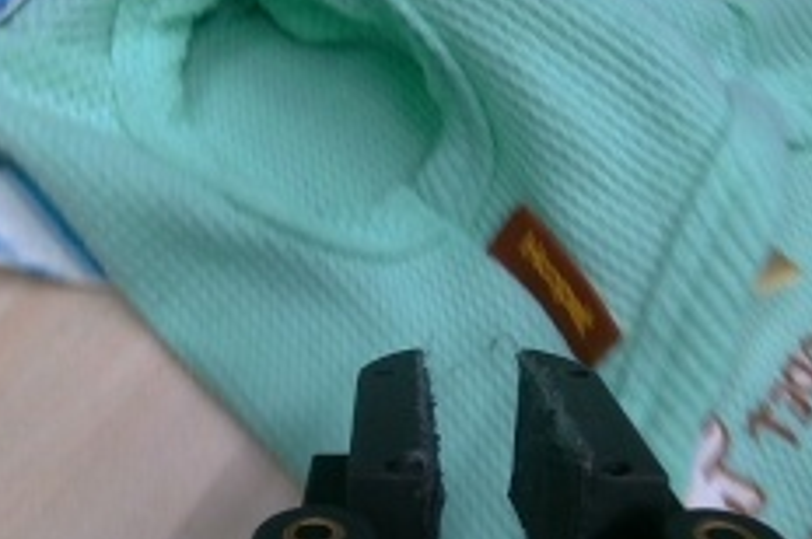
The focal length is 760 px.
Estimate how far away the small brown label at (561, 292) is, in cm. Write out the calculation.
Actual size ~ 2.6 cm
Edges: (505, 224), (608, 348)
Size in pixels = sqrt((608 - 505)**2 + (348 - 224)**2) = 161 px
Distance from the camera = focal length * actual size / size in pixels = 760 * 2.6 / 161 = 12.3 cm
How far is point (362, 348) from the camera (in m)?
0.126
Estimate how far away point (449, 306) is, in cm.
12.6
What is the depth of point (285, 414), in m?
0.123
